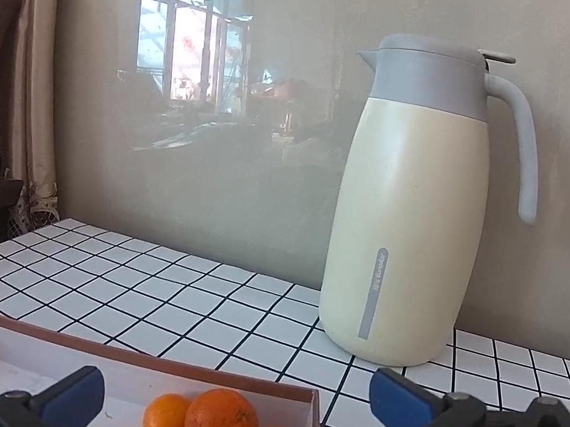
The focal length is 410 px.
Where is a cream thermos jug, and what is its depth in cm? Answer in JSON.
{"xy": [408, 216], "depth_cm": 29.2}
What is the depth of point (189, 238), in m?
0.574
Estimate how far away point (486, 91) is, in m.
0.259
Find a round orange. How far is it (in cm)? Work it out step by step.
Pixel: (221, 420)
Edges: (184, 425), (258, 425)
Size in pixels = 258 - 184 = 74 px
True size ~ 4.1 cm
Distance from the camera = focal length * true size / size in pixels = 410 * 4.1 / 74 = 22.7 cm
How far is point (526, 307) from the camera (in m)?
0.388
